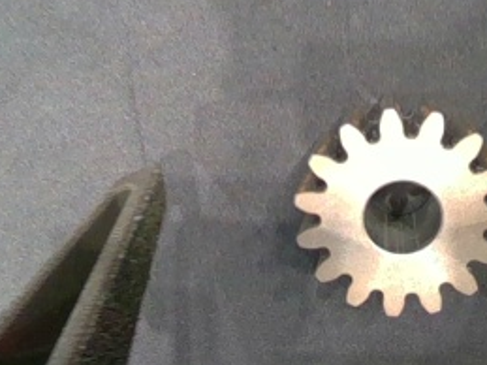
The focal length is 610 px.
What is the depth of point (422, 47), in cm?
13.1
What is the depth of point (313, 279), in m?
0.15
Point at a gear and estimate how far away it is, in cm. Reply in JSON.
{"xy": [407, 215], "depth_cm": 12.7}
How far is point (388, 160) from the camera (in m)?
0.11
